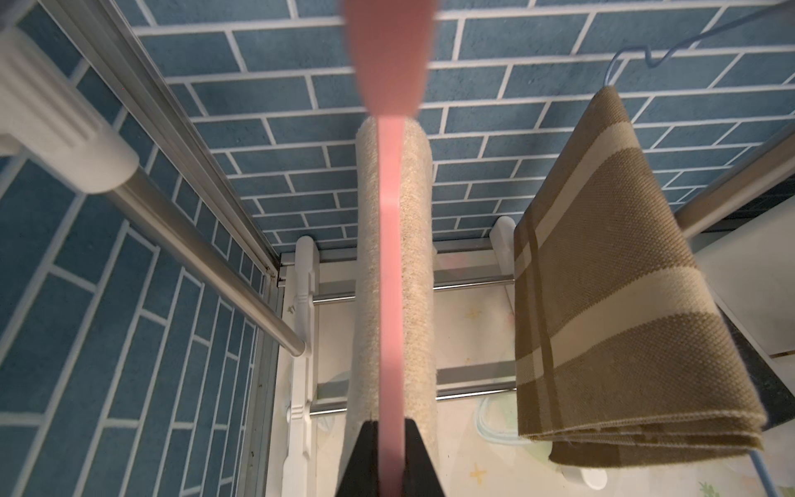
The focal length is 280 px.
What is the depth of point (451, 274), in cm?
51.2
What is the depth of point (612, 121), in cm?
23.6
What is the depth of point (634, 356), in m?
0.196
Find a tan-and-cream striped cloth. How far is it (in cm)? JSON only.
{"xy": [636, 390], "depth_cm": 19.3}
